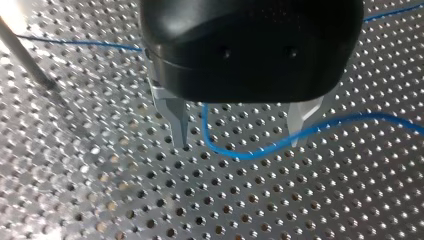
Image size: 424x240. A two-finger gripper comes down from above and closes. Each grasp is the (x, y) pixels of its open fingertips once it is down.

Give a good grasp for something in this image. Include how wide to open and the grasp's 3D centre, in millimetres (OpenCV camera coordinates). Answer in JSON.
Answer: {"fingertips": [[358, 106], [363, 131]], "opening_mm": 31, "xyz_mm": [163, -12, 343]}

